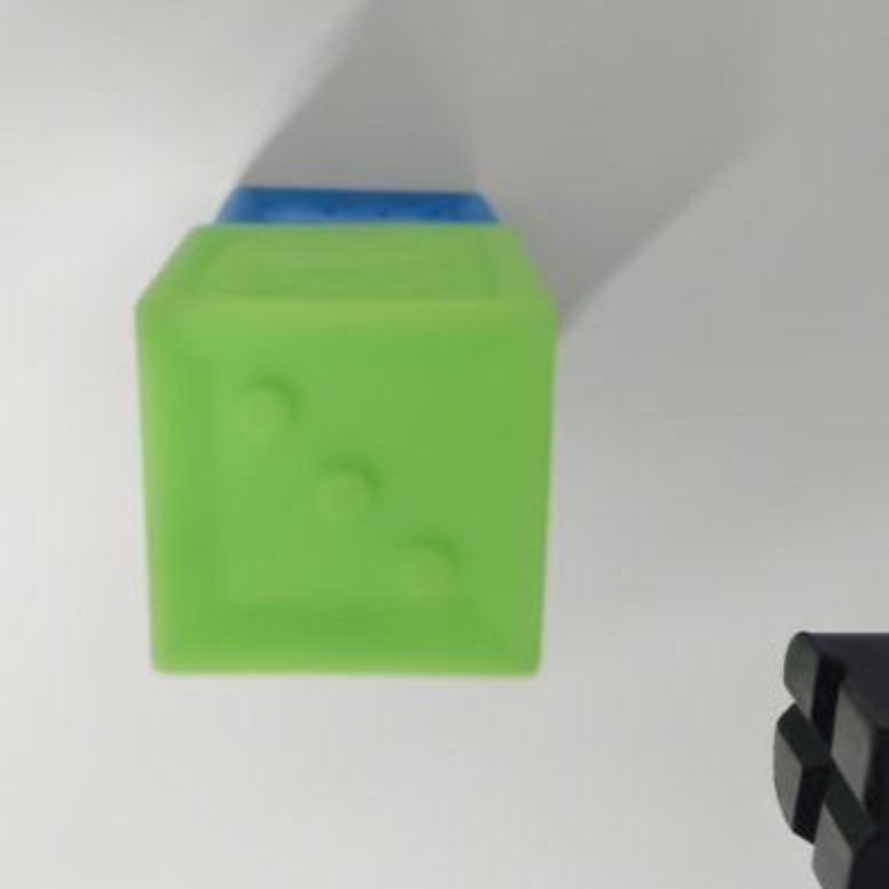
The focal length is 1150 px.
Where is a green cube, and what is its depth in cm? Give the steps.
Location: (346, 380)
Opposite edges: (145, 447), (547, 447)
Apparent size = 547 - 145 = 402 px
True size ≈ 5.3 cm
Depth = focal length · true size / apparent size = 1150 · 5.3 / 402 = 15.2 cm
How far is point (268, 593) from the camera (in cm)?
15.9
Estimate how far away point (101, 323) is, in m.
0.257
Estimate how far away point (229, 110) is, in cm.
24.3
